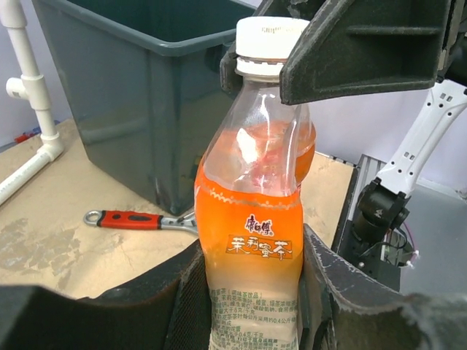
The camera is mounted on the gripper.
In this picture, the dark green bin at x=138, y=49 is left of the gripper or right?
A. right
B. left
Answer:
B
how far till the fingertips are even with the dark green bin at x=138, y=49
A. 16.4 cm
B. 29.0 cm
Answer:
B
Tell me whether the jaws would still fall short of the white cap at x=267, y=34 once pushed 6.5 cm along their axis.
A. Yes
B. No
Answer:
B
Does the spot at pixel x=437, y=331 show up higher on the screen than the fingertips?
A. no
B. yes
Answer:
A
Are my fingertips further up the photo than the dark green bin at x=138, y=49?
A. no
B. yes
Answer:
A
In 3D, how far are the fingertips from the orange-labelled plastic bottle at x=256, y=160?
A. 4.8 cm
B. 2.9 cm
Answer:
A
